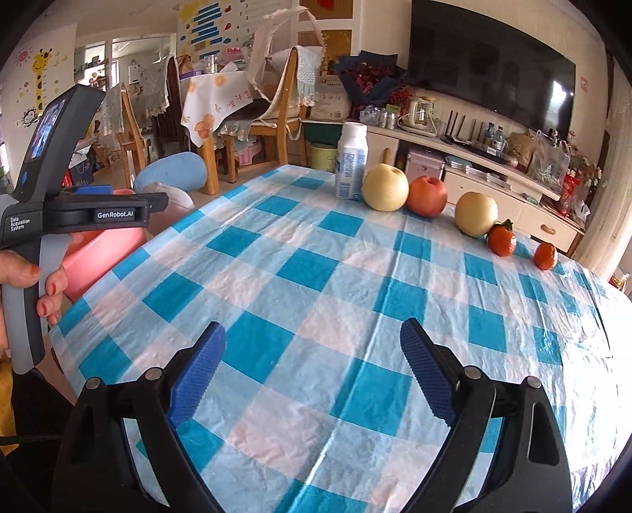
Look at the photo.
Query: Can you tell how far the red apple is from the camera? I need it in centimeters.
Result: 35.8 cm
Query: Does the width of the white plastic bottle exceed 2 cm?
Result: Yep
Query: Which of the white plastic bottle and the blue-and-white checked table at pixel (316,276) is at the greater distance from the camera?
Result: The white plastic bottle
